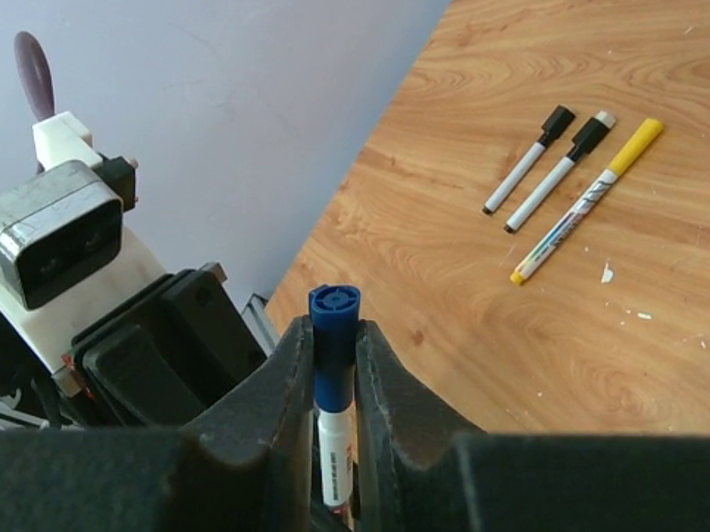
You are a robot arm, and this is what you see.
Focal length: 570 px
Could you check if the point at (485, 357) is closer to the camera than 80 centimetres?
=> yes
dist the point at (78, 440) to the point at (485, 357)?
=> 40 centimetres
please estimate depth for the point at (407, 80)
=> 77 centimetres
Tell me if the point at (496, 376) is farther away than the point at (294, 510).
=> yes
